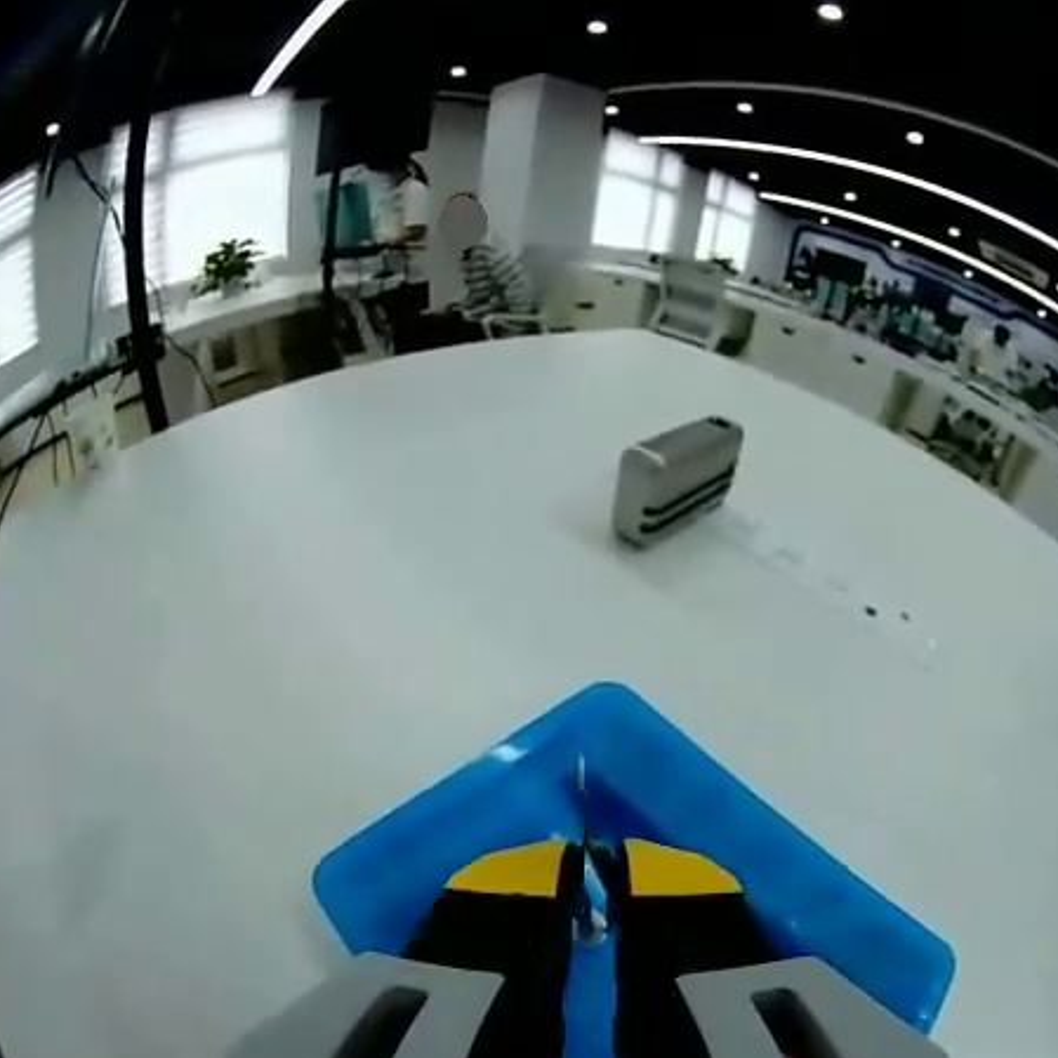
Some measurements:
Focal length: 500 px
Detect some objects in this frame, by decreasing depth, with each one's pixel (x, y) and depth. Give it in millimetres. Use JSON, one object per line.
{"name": "white cabinet", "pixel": [599, 300], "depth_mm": 2819}
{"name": "office chair", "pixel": [691, 307], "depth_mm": 2390}
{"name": "white cabinet", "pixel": [792, 347], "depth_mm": 2118}
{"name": "white cabinet", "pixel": [856, 378], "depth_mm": 1965}
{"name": "office chair", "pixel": [545, 272], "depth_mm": 1926}
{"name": "small metal object", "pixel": [670, 479], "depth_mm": 298}

